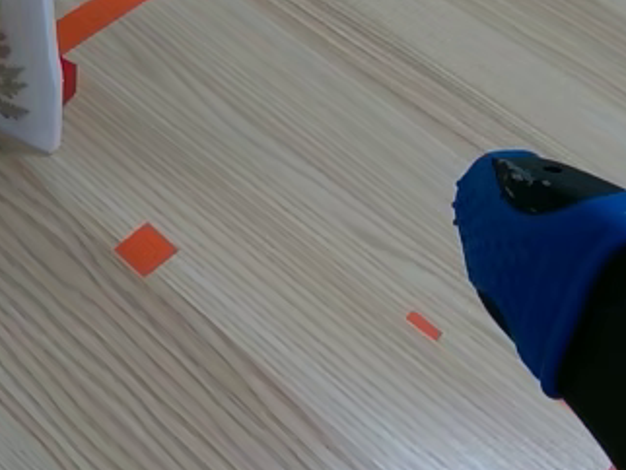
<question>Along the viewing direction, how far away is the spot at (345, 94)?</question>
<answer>388 millimetres</answer>
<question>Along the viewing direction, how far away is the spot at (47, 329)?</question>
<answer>291 millimetres</answer>
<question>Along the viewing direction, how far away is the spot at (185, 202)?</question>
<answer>334 millimetres</answer>
